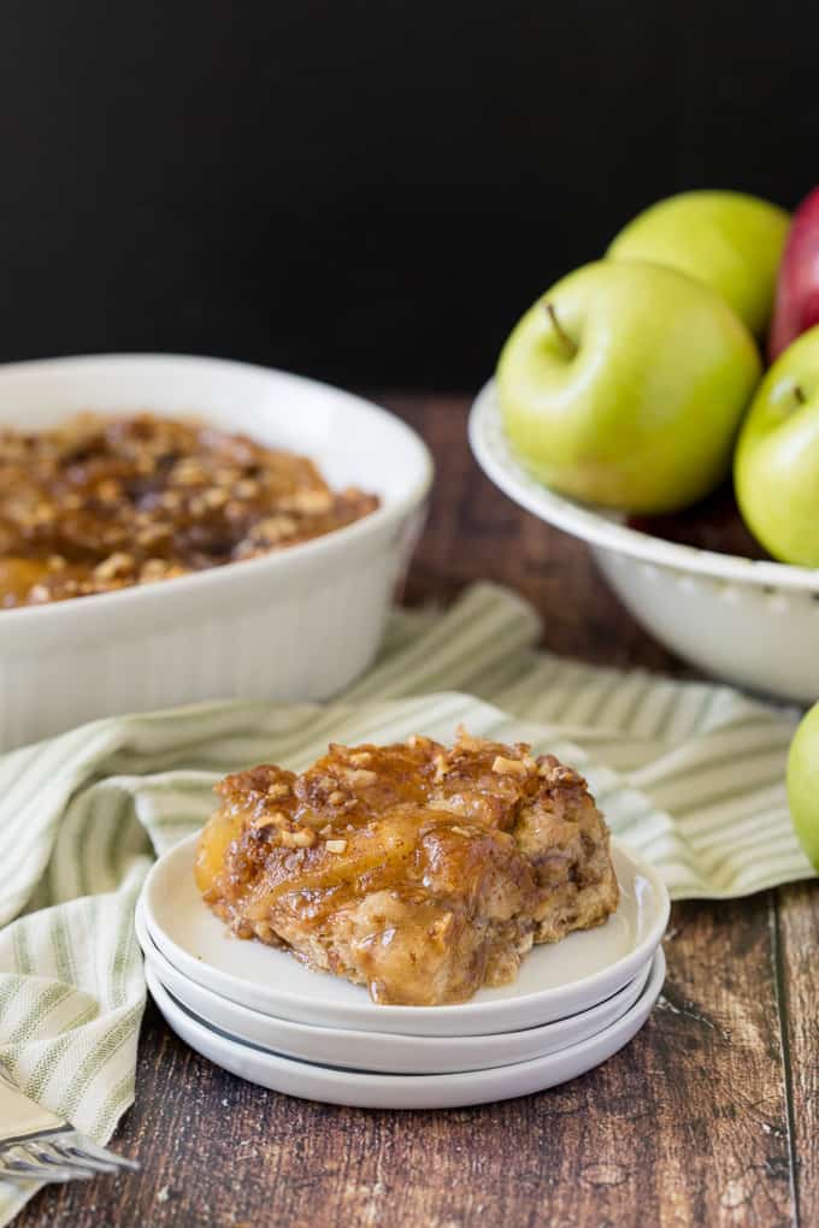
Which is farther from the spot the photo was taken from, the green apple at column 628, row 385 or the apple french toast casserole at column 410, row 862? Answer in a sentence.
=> In terms of distance to the camera, between the green apple at column 628, row 385 and the apple french toast casserole at column 410, row 862 the larger belongs to the green apple.
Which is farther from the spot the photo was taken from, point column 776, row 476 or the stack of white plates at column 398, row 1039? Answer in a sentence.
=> In terms of distance to the camera, between point column 776, row 476 and the stack of white plates at column 398, row 1039 the larger belongs to point column 776, row 476.
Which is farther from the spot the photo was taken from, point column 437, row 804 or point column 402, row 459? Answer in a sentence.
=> In terms of distance to the camera, between point column 437, row 804 and point column 402, row 459 the larger belongs to point column 402, row 459.
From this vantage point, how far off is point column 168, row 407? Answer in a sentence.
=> Point column 168, row 407 appears at a camera distance of 1062 mm.
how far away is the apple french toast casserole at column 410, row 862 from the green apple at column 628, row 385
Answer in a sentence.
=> Taking depth into account, the green apple at column 628, row 385 and the apple french toast casserole at column 410, row 862 are 239 mm apart.
